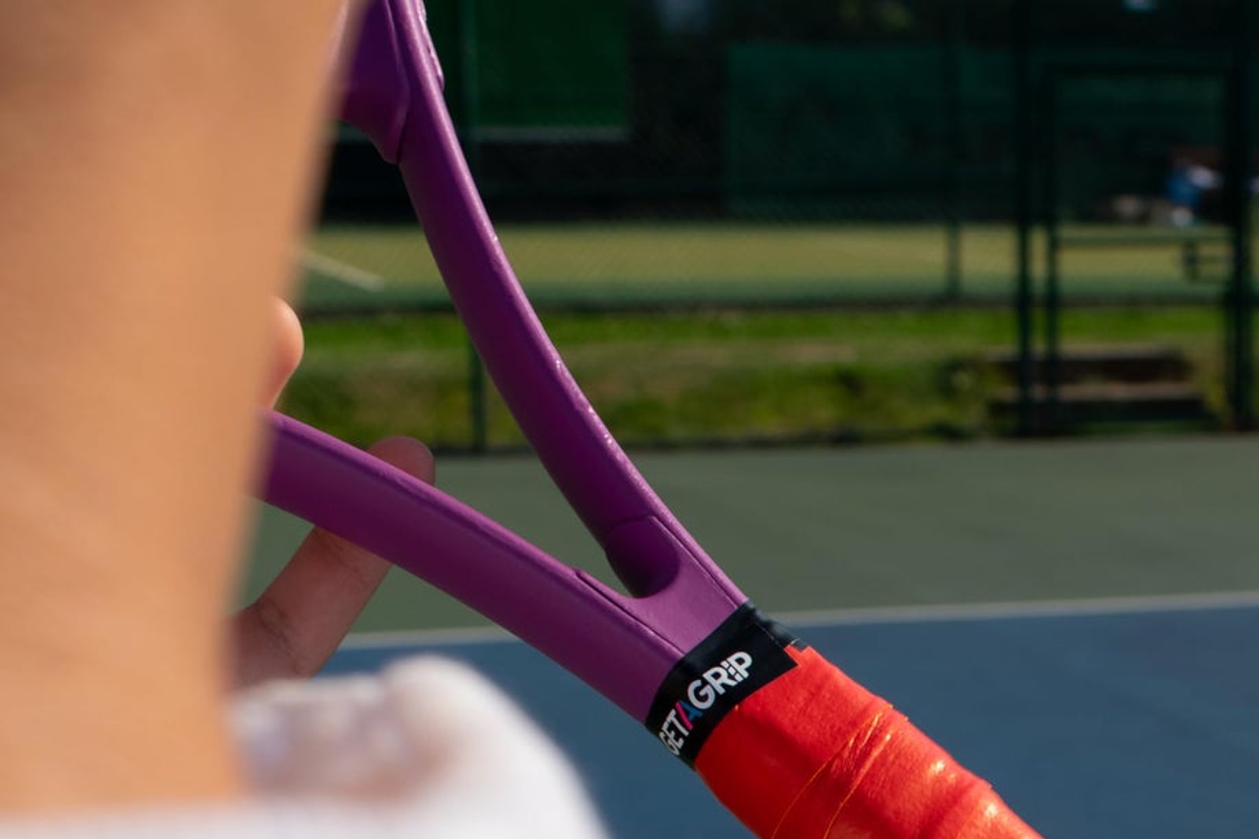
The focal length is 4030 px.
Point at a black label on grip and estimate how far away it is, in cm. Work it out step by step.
Position in the image: (716, 680)
Edges: (660, 739), (771, 624)
Size in the image = sqrt((771 - 660)**2 + (739 - 624)**2) = 160 px
Actual size ~ 2.7 cm
Distance from the camera = focal length * actual size / size in the image = 4030 * 2.7 / 160 = 68.0 cm
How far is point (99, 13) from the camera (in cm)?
34.1
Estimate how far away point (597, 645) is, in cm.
72.6
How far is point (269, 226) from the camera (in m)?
0.350
